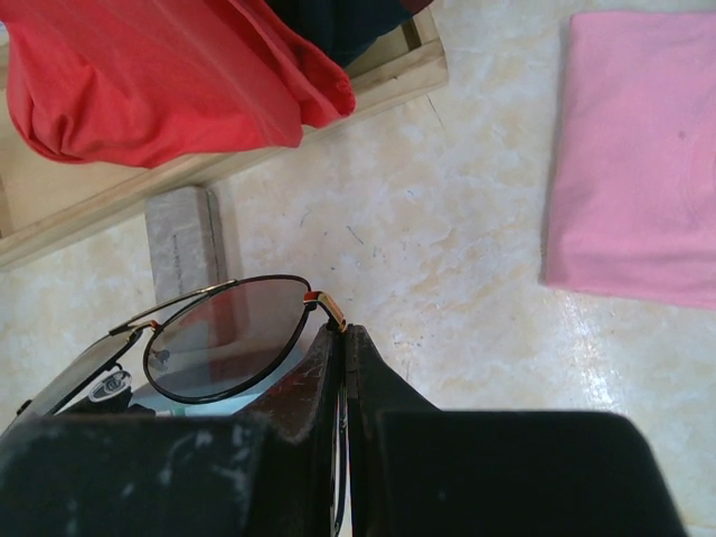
I need to know if the beige speckled bench at pixel (449, 223) is closer than 70 cm to the camera.
A. Yes B. No
=> A. Yes
I need to know if the point at (674, 496) is closer than 20 cm to the camera.
A. Yes B. No
=> B. No
I need to know if the point at (714, 281) is closer than 20 cm to the camera.
A. No B. Yes
=> A. No
I need to know if the point at (320, 270) is closer than 90 cm to the camera.
A. No B. Yes
=> B. Yes
I need to know if the point at (401, 254) is closer than 77 cm to the camera.
A. Yes B. No
=> A. Yes
